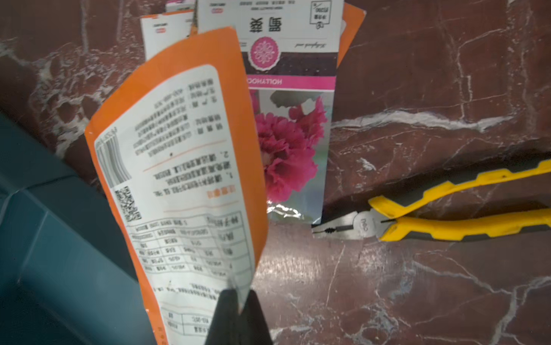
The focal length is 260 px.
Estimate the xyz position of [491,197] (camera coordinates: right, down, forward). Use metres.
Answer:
(0.165, 0.017, 0.231)

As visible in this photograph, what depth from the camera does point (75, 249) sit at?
278 millimetres

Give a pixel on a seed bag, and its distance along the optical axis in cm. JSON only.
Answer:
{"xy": [185, 169], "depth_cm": 8.3}

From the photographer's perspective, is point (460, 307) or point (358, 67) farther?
point (460, 307)

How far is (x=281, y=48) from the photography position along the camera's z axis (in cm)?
20.1

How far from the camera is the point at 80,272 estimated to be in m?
0.283

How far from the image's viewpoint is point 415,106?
0.725 ft

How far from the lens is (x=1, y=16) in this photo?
229 mm

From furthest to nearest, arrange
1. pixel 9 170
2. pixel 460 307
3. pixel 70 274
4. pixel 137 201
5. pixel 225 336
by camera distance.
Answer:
pixel 70 274, pixel 460 307, pixel 9 170, pixel 137 201, pixel 225 336

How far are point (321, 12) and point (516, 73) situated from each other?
0.477 ft

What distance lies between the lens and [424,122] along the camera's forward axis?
0.223 metres

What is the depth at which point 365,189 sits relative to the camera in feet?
0.783

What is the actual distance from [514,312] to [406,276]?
82 mm

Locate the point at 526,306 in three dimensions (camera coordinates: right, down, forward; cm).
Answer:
(19.7, 9.9, 24.8)

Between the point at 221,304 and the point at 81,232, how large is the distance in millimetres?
192

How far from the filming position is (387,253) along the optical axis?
249 mm

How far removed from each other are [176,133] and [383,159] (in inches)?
7.64

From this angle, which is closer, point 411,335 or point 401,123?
point 401,123
